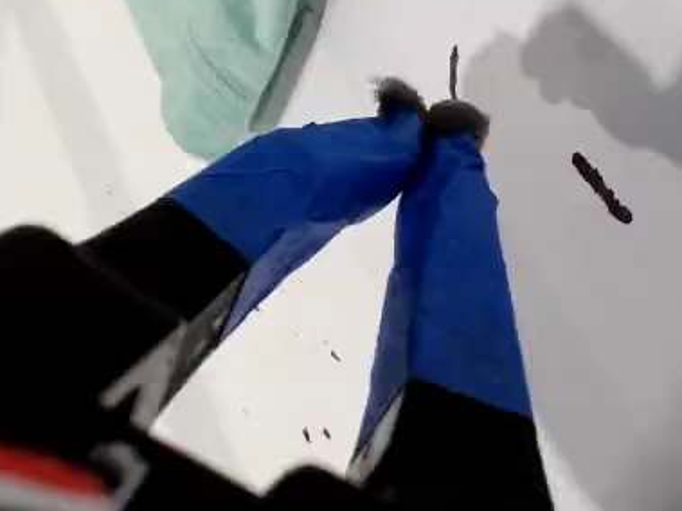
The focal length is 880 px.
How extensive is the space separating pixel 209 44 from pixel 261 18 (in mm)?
16

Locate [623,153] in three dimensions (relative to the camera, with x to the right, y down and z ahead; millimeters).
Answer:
(49, -17, 148)

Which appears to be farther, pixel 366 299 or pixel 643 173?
pixel 366 299

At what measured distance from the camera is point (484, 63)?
0.551 feet

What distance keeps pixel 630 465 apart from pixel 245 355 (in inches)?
4.51

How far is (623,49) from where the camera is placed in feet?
0.475

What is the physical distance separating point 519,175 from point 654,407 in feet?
0.160

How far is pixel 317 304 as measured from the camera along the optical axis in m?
0.213

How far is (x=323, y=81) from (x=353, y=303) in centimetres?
5.2

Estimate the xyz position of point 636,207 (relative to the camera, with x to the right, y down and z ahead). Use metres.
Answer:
(0.051, -0.008, 0.148)

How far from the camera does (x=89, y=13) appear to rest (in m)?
0.284

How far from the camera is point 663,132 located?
14.1 centimetres

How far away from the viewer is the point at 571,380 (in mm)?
164

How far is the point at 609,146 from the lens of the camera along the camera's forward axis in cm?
15.0

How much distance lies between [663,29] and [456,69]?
0.149 feet

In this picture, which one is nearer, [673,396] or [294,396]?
[673,396]

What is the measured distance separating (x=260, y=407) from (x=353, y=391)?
0.134 ft

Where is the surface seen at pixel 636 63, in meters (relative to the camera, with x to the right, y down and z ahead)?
(0.049, -0.032, 0.143)

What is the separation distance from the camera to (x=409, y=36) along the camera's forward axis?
0.182 m

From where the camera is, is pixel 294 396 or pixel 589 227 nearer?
pixel 589 227

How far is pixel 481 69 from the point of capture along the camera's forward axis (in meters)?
0.169
